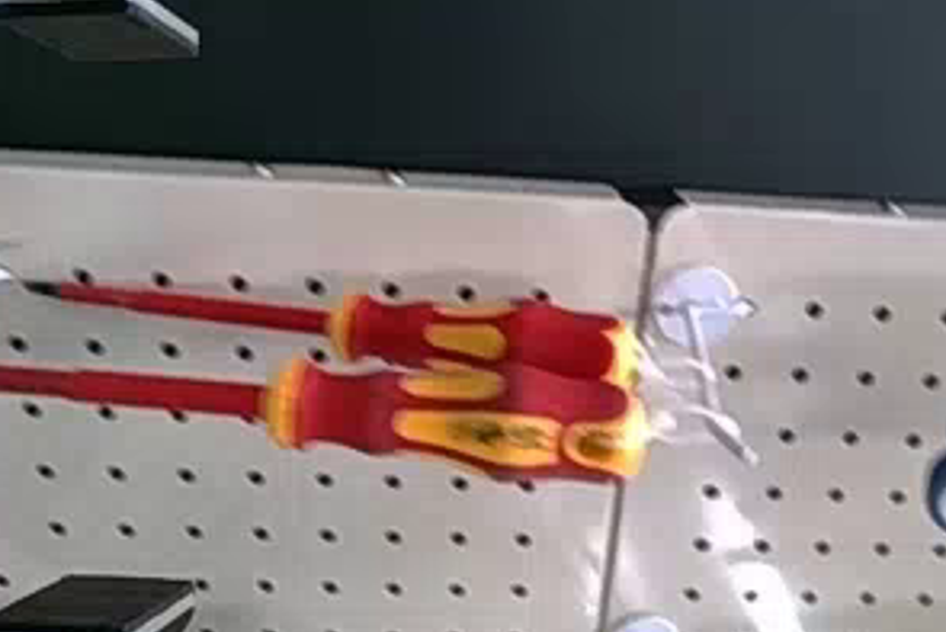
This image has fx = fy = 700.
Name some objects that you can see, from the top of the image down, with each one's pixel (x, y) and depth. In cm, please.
- white plastic hook: [694, 306]; 27.7 cm
- red yellow screwdriver: [421, 335]; 22.6 cm

